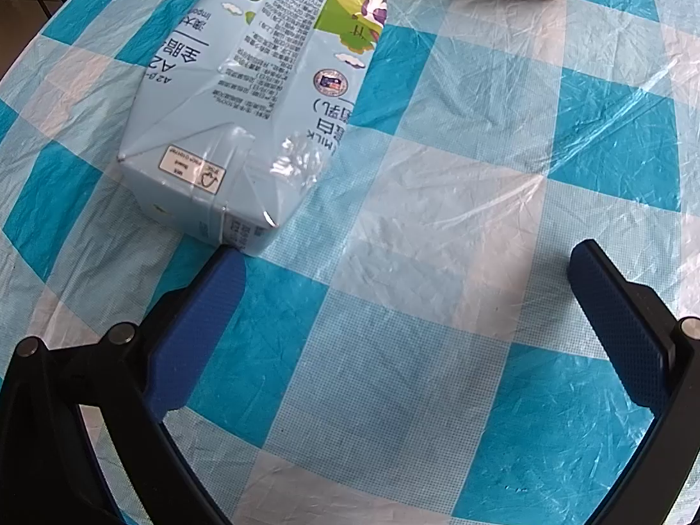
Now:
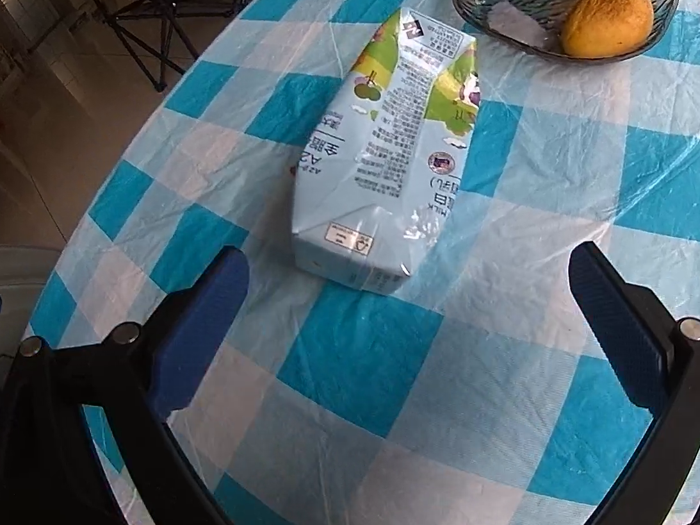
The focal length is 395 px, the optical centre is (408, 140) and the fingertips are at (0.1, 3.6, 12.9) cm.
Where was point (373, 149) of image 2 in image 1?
[244, 58]
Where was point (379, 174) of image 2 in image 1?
[246, 89]
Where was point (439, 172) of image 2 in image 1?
[327, 93]
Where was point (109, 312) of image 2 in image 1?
out of view
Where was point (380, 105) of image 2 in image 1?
[260, 7]
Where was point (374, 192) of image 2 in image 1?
[236, 110]
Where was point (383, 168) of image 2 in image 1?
[253, 82]
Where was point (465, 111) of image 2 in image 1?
[367, 28]
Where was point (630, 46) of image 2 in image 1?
out of view
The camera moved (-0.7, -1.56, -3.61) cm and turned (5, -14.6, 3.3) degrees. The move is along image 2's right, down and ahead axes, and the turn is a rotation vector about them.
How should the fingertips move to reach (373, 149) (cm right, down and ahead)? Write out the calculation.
Same point in image 1: (244, 58)
Lens distortion: too large to triangulate
Depth by eye ≈ 14.8 cm
Right of the camera = (x - centre x) · depth / focal length = (373 - 408) · 14.8 / 395 = -1.3 cm
Down from the camera = (y - centre y) · depth / focal length = (149 - 140) · 14.8 / 395 = 0.3 cm
From the fingertips = (right, down, depth) - fingertips = (-1.3, 0.3, 14.8) - (0.1, 3.6, 12.9) = (-1.4, -3.3, 1.9) cm
If I closed now, would that point be between the fingertips? no
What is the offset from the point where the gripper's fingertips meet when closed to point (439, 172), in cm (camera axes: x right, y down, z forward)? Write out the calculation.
Same point in image 1: (327, 93)
Lens distortion: small
Without the rotation = (327, 93) rotated by (-5, 14.6, -3.3) degrees = (427, 130)
Disparity in y = 130 - 172 = -42 px
Pixels from centre = 130 - 140 = -10 px
Depth = (focal length · move down - pixels from centre · move ahead) / disparity = (395 · (-1.56) - (-10) · (-3.61)) / (-42) = (-616.2 - 36.1) / (-42) = -652.3 / (-42) = 15.5 cm
Right of the camera = (x - centre x) · depth / focal length = (439 - 408) · 15.5 / 395 = 1.2 cm
Down from the camera = (y - centre y) · depth / focal length = (172 - 140) · 15.5 / 395 = 1.3 cm
From the fingertips = (right, down, depth) - fingertips = (1.2, 1.3, 15.5) - (0.1, 3.6, 12.9) = (1.1, -2.3, 2.6) cm
If I closed now, would that point be between the fingertips? no
